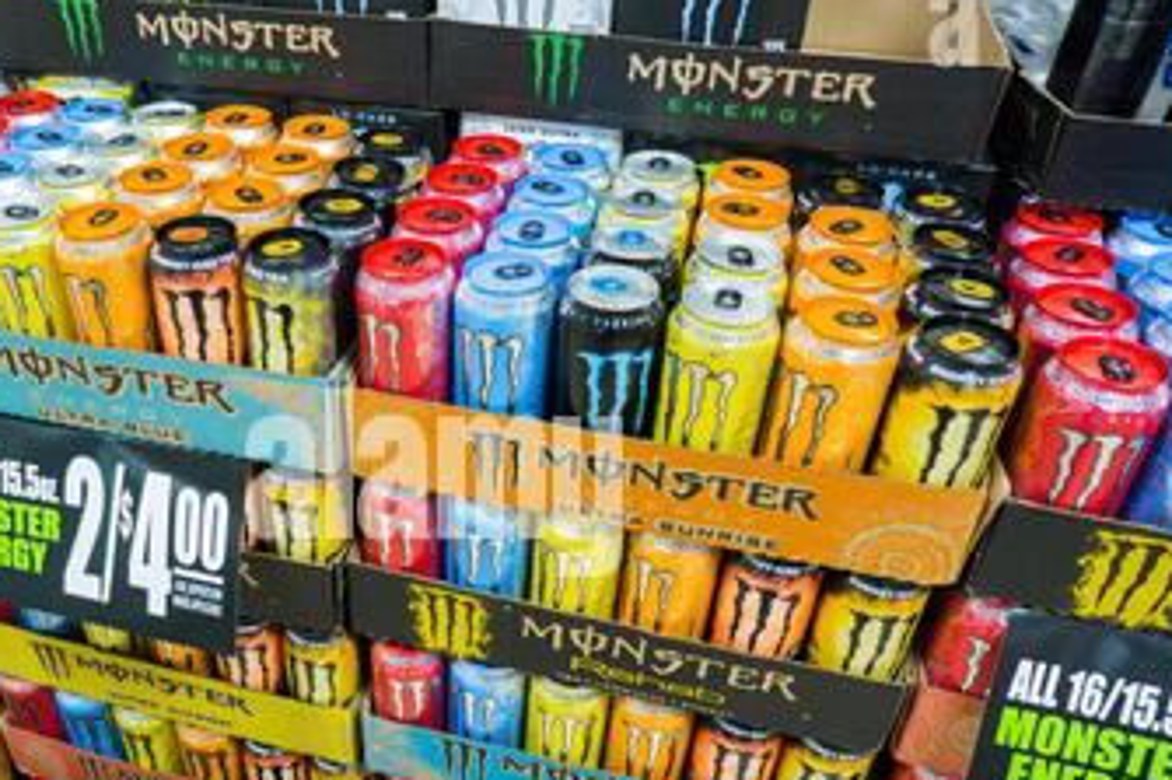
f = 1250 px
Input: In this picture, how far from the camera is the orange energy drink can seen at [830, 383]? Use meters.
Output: About 0.769 m.
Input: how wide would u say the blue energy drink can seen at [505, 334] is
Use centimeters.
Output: About 6.2 cm.
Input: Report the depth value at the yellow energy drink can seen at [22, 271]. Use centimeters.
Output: About 87.6 cm.
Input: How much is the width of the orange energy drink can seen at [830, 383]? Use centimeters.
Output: About 6.7 cm.
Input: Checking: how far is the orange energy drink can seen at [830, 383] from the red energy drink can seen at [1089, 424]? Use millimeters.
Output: About 152 mm.
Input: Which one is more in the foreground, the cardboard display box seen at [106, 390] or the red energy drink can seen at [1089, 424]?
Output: The red energy drink can.
